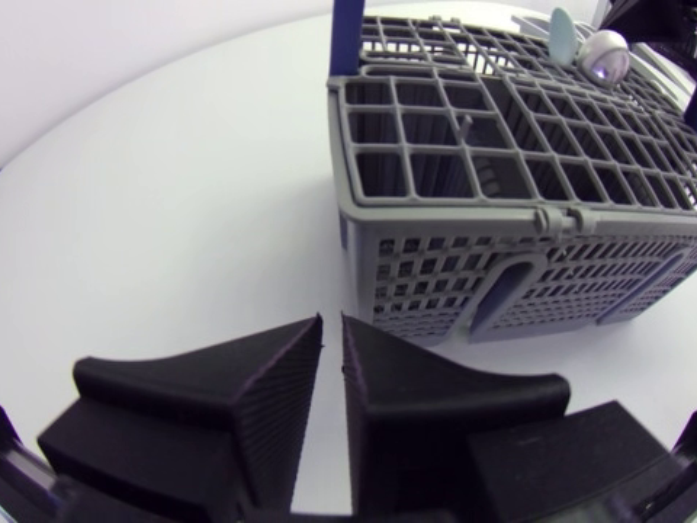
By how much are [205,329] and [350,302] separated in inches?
3.50

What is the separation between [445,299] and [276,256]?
115 millimetres

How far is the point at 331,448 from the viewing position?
0.487 ft

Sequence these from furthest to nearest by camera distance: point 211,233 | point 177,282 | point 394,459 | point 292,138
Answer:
point 292,138
point 211,233
point 177,282
point 394,459

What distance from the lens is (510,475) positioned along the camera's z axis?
0.032m

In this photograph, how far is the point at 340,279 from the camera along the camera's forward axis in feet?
0.652

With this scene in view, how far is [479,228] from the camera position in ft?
0.308

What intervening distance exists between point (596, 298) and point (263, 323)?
0.191 metres

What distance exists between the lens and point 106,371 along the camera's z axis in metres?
0.040

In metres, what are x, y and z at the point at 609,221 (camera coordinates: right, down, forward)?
(0.094, -0.012, 0.091)

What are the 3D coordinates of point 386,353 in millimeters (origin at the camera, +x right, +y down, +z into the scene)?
(9, 21, 72)

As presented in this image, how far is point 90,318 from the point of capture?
0.182m

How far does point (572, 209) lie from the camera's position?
0.093m

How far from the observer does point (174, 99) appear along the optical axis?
1.057ft

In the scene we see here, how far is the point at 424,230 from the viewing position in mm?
95

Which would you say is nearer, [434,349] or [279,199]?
[434,349]

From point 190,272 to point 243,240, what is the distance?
0.139ft

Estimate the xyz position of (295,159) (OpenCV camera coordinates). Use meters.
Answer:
(-0.043, -0.083, 0.255)

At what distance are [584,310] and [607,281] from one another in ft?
0.096

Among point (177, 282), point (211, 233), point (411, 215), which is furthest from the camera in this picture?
point (211, 233)

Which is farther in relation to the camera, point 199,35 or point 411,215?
point 199,35

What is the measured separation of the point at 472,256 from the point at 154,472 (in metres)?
0.108

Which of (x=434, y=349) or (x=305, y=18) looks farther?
(x=305, y=18)
